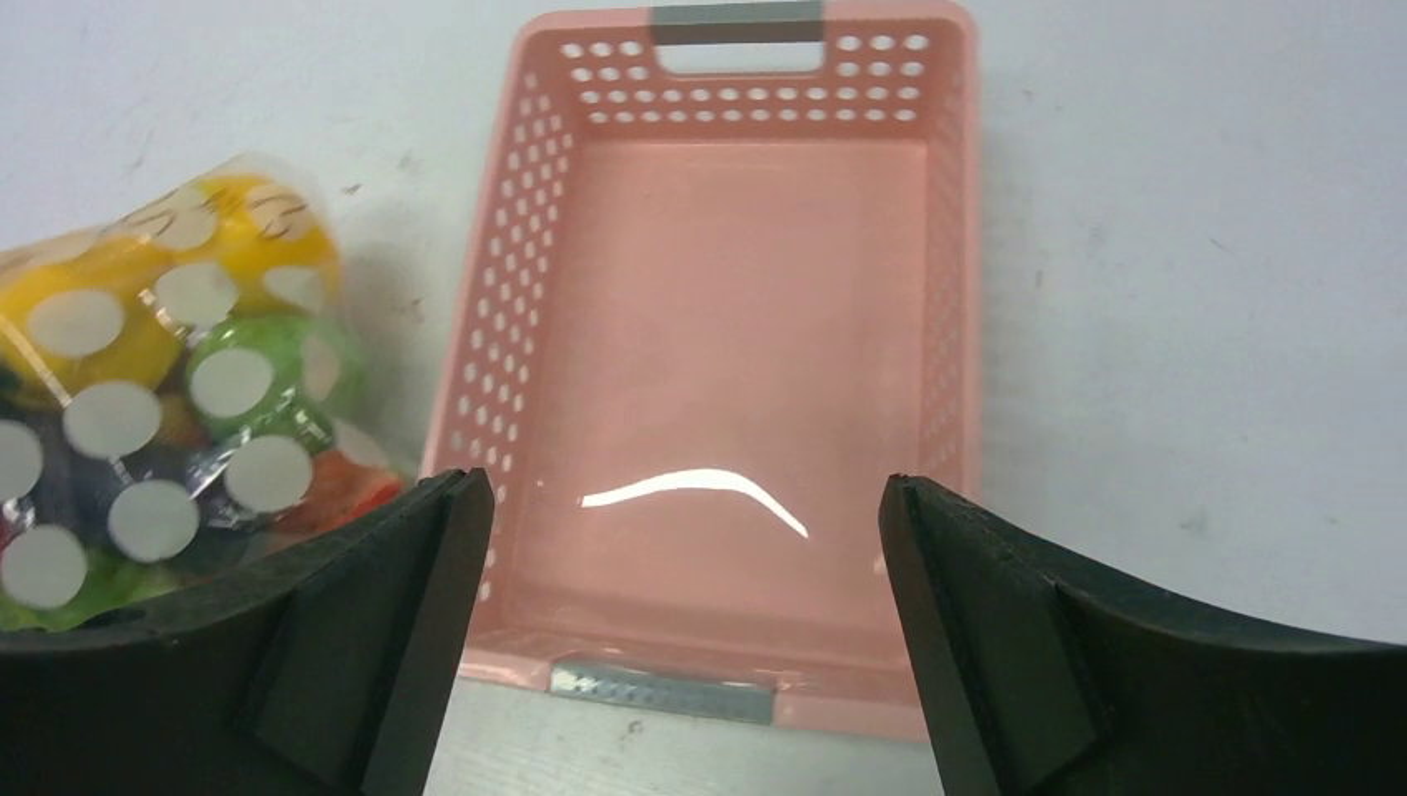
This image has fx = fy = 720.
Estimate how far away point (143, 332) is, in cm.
28.2
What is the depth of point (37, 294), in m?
0.28
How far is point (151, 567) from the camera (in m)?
0.27
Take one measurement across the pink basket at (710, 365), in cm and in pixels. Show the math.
True size: about 21.0 cm
Opposite edges: (459, 310), (979, 378)
Size in pixels = sqrt((979 - 459)^2 + (378 - 310)^2) = 524 px
